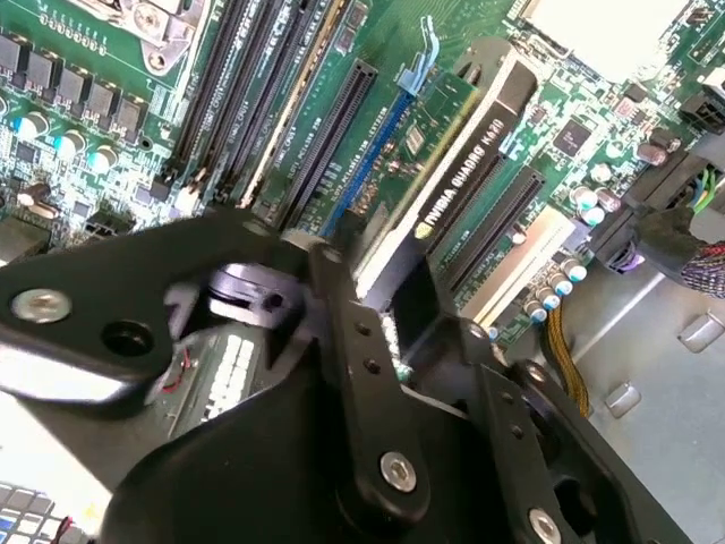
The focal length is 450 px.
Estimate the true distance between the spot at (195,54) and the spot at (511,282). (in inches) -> 6.2 inches
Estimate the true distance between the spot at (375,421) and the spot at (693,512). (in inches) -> 5.3 inches
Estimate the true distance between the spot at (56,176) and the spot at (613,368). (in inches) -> 9.6 inches
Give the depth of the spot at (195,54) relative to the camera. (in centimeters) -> 16.0 centimeters
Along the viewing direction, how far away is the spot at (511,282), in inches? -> 7.9 inches
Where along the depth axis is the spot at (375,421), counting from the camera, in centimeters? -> 7.0 centimeters
